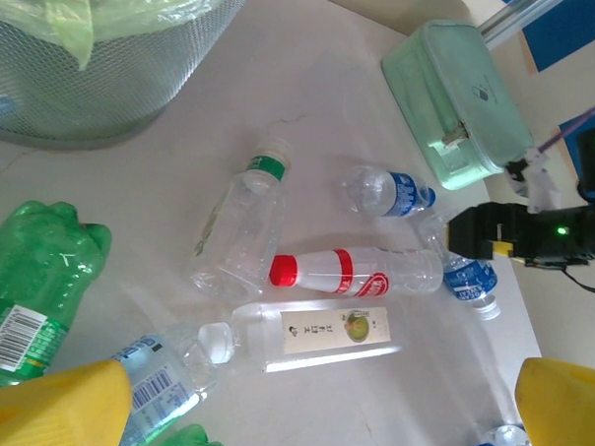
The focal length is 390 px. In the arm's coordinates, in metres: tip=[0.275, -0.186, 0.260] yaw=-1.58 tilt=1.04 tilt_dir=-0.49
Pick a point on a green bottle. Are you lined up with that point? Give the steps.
Green bottle: at (53, 255)
Going straight down, the gripper lands at: (108, 399)
Error right in the picture ~ -0.057 m
Error up in the picture ~ 0.079 m
Picture right, in the arm's axes = (cos(yaw), sin(yaw)) = (cos(-1.58), sin(-1.58)) = (-0.009, -1.000)
Picture up, in the arm's axes = (-sin(yaw), cos(yaw)) = (1.000, -0.009)
Move = error right * picture right + error up * picture up = -0.057 * (-0.009, -1.000) + 0.079 * (1.000, -0.009) = (0.080, 0.056) m
Target = tip + move = (0.275, -0.186) + (0.080, 0.056) = (0.355, -0.130) m
Length of the move = sqrt(0.080**2 + 0.056**2) = 0.098 m
Lined up (within 0.02 m)? 0.098 >= 0.02, so no
